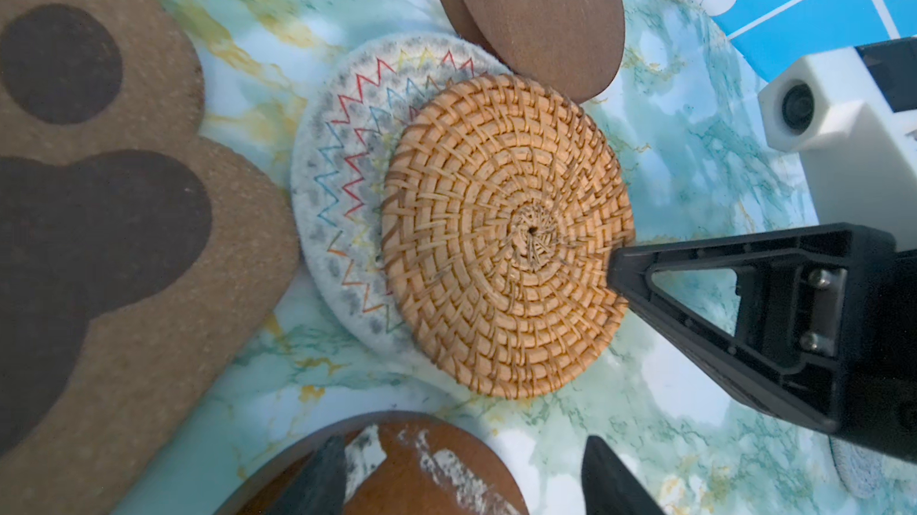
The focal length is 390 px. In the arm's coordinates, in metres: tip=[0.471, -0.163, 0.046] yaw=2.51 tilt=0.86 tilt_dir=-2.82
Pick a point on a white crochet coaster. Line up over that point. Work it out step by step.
White crochet coaster: at (345, 182)
Going straight down, the gripper lands at: (417, 437)
Offset right in the image ≈ -0.023 m
Offset up in the image ≈ 0.069 m
Image right, in the arm's axes = (cos(yaw), sin(yaw)) = (cos(2.51), sin(2.51)) = (-0.807, 0.590)
Image up, in the arm's axes = (-sin(yaw), cos(yaw)) = (-0.590, -0.807)
Move = offset right * image right + offset up * image up = -0.023 * (-0.807, 0.590) + 0.069 * (-0.590, -0.807) = (-0.022, -0.069) m
New position = tip + move = (0.471, -0.163) + (-0.022, -0.069) = (0.449, -0.232) m
Length of the move = sqrt((-0.022)^2 + (-0.069)^2) = 0.072 m
Lined up before moving (within 0.02 m)? 0.072 >= 0.02, so no
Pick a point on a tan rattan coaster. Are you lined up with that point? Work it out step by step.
Tan rattan coaster: at (507, 266)
Going straight down, the gripper lands at: (417, 437)
Offset right in the image ≈ 0.033 m
Offset up in the image ≈ 0.048 m
Image right, in the arm's axes = (cos(yaw), sin(yaw)) = (cos(2.51), sin(2.51)) = (-0.807, 0.590)
Image up, in the arm's axes = (-sin(yaw), cos(yaw)) = (-0.590, -0.807)
Move = offset right * image right + offset up * image up = 0.033 * (-0.807, 0.590) + 0.048 * (-0.590, -0.807) = (-0.055, -0.019) m
New position = tip + move = (0.471, -0.163) + (-0.055, -0.019) = (0.416, -0.182) m
Length of the move = sqrt((-0.055)^2 + (-0.019)^2) = 0.058 m
Lined up (within 0.02 m)? 0.058 >= 0.02, so no
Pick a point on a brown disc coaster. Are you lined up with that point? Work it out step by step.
Brown disc coaster: at (423, 512)
Going straight down, the gripper lands at: (417, 437)
Offset right in the image ≈ 0.002 m
Offset up in the image ≈ -0.018 m
Image right, in the arm's axes = (cos(yaw), sin(yaw)) = (cos(2.51), sin(2.51)) = (-0.807, 0.590)
Image up, in the arm's axes = (-sin(yaw), cos(yaw)) = (-0.590, -0.807)
Move = offset right * image right + offset up * image up = 0.002 * (-0.807, 0.590) + (-0.018) * (-0.590, -0.807) = (0.009, 0.016) m
New position = tip + move = (0.471, -0.163) + (0.009, 0.016) = (0.480, -0.147) m
Length of the move = sqrt(0.009^2 + 0.016^2) = 0.018 m
Lined up (within 0.02 m)? 0.018 < 0.02, so yes
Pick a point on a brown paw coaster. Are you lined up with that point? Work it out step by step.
Brown paw coaster: at (32, 242)
Going straight down, the gripper lands at: (417, 437)
Offset right in the image ≈ -0.084 m
Offset up in the image ≈ 0.046 m
Image right, in the arm's axes = (cos(yaw), sin(yaw)) = (cos(2.51), sin(2.51)) = (-0.807, 0.590)
Image up, in the arm's axes = (-sin(yaw), cos(yaw)) = (-0.590, -0.807)
Move = offset right * image right + offset up * image up = -0.084 * (-0.807, 0.590) + 0.046 * (-0.590, -0.807) = (0.041, -0.087) m
New position = tip + move = (0.471, -0.163) + (0.041, -0.087) = (0.512, -0.250) m
Length of the move = sqrt(0.041^2 + (-0.087)^2) = 0.096 m
Lined up (within 0.02 m)? 0.096 >= 0.02, so no
